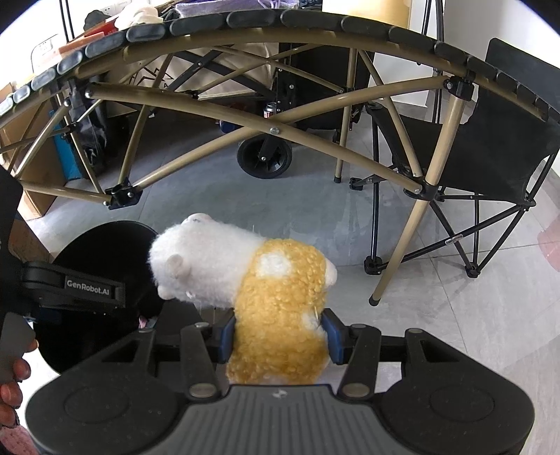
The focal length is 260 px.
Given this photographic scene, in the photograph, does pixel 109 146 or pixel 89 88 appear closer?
pixel 89 88

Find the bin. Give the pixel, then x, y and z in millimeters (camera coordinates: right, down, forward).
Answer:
(102, 242), at (-263, -15, 316)

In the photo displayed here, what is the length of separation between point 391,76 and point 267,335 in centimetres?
144.6

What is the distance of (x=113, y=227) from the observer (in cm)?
30.9

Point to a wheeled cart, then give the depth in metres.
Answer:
(264, 158), 0.730 metres

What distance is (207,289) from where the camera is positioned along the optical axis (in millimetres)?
137

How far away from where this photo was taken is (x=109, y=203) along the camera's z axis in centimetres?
27.8

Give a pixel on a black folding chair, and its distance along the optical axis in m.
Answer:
(490,147), 0.423 m

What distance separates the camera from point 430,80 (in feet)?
0.640

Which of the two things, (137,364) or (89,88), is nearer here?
(137,364)

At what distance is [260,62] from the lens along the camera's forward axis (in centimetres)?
49.2

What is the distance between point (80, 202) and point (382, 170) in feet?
3.335

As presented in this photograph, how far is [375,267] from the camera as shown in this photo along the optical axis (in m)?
0.572

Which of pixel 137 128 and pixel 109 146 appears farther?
pixel 109 146

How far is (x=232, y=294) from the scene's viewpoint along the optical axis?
138 millimetres

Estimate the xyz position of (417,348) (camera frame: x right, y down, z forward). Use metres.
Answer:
(0.045, 0.032, 0.074)

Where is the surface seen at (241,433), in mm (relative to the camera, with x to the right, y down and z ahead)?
(-8, 36, 42)

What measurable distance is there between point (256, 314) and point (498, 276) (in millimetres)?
802

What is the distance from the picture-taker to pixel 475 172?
387mm

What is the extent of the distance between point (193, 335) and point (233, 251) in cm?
6.2
